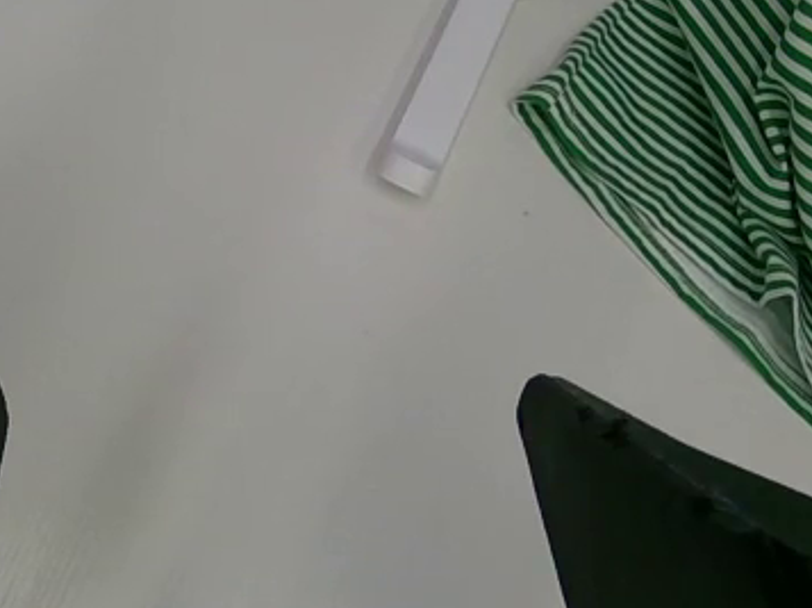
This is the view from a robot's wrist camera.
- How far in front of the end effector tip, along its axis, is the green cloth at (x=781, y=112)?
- 0.279 m
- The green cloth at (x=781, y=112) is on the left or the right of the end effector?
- Right
